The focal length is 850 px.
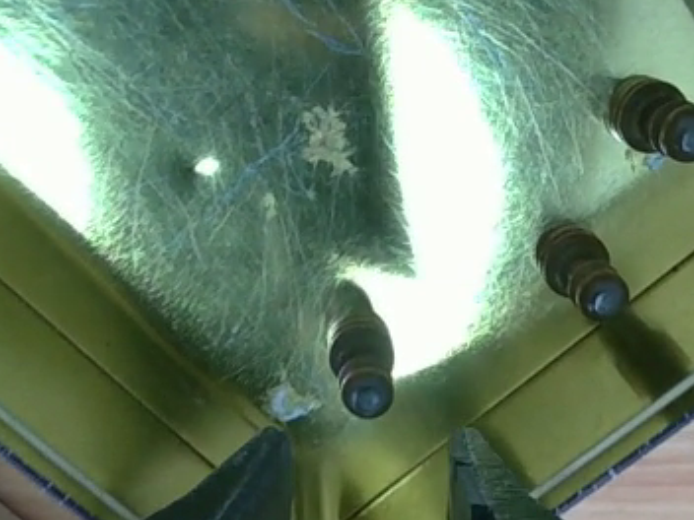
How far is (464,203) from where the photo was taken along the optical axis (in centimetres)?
19.3

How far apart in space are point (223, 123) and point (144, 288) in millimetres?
42

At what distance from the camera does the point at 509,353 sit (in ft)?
0.67

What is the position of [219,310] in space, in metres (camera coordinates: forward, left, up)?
(0.197, 0.029, -0.012)

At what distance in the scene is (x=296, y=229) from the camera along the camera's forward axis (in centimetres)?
19.3

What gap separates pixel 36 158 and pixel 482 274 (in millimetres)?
101

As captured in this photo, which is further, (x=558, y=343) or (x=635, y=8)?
(x=558, y=343)

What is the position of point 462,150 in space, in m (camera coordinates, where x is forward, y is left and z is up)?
(0.189, -0.026, 0.024)

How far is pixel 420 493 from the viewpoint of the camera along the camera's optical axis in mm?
203

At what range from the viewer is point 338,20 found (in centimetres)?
17.9

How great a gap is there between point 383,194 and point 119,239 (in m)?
0.06

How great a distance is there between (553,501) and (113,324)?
10.5cm

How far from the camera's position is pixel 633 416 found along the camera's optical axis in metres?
0.17

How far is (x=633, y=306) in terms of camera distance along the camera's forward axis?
201 mm

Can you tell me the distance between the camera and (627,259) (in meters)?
0.20

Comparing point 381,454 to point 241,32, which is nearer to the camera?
point 241,32

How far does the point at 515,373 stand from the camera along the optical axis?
20.7 cm

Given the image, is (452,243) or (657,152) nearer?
(657,152)

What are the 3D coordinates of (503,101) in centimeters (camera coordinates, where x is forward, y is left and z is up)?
(18.6, -3.4, 3.4)

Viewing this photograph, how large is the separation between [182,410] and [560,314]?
0.308ft

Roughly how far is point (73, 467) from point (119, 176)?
6.3 cm
